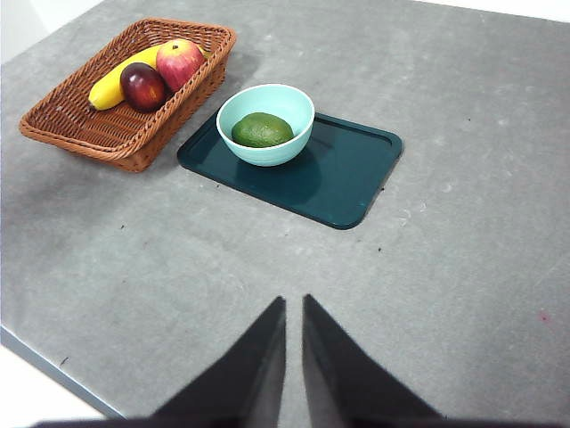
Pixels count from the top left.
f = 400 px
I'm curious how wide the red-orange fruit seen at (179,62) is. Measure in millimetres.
67
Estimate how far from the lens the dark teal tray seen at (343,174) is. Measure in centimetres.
49.4
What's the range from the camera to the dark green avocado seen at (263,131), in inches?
18.9
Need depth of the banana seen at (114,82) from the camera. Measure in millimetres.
582
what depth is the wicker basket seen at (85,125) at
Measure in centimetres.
58.9
